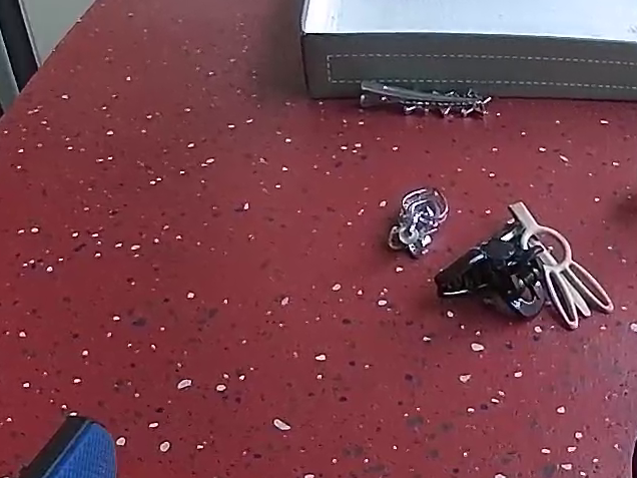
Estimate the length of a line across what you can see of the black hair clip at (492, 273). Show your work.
Physical size ≈ 2.8 cm
Opposite edges: (475, 248), (523, 318)
Size in the image = √((523 - 475)² + (318 - 248)²) = 85 px
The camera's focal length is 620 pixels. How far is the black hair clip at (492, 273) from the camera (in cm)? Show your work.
Distance from the camera = focal length · physical size / size in the image = 620 · 2.8 / 85 = 20.4 cm
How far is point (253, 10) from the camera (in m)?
0.401
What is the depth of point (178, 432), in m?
0.177
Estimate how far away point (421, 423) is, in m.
0.178
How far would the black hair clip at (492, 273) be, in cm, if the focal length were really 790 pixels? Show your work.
Distance from the camera = focal length · physical size / size in the image = 790 · 2.8 / 85 = 26.0 cm
